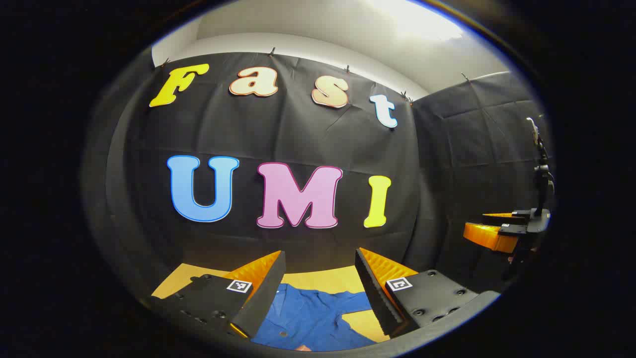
Please tell me the depth of the yellow wooden table at column 318, row 279 as seen from the camera.
Answer:
23.2 inches.
Along the viewing direction, how far away is point column 251, row 245?
Answer:
22.8 inches.
Distance of point column 350, row 293 from the lens?
Answer:
17.7 inches.
